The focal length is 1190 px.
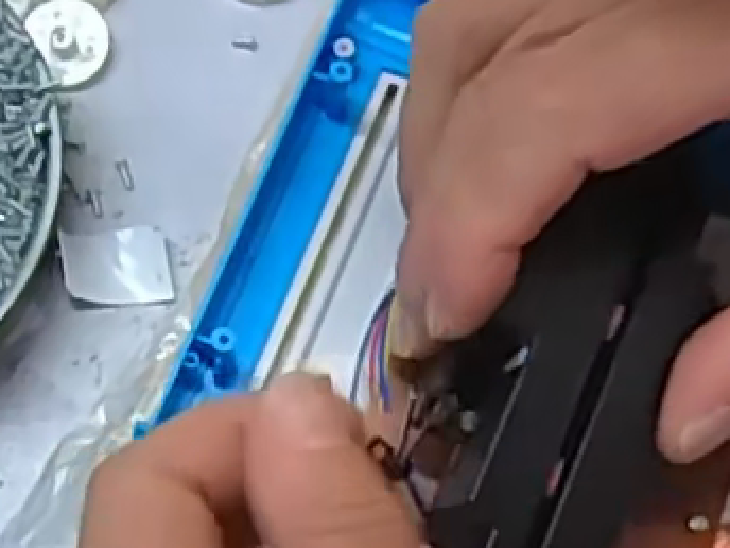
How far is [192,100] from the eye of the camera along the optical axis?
318mm

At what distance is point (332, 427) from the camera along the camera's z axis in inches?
7.13

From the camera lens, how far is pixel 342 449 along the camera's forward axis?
0.18m

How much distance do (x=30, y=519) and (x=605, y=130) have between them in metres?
0.14

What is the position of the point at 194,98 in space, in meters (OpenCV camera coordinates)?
(-0.045, -0.046, 0.318)

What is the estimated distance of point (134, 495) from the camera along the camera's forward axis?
175 millimetres

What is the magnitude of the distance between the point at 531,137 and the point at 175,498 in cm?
7.8

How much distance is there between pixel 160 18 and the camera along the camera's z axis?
0.33m

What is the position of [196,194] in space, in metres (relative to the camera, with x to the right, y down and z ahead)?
(-0.043, -0.020, 0.305)

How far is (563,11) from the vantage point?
21.1 centimetres

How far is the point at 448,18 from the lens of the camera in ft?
0.76

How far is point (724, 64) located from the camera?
0.624ft

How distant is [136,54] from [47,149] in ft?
0.17

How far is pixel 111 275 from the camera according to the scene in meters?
0.29

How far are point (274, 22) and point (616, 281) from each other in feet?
0.45

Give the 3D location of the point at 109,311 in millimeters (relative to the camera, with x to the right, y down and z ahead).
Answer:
(-63, 9, 290)
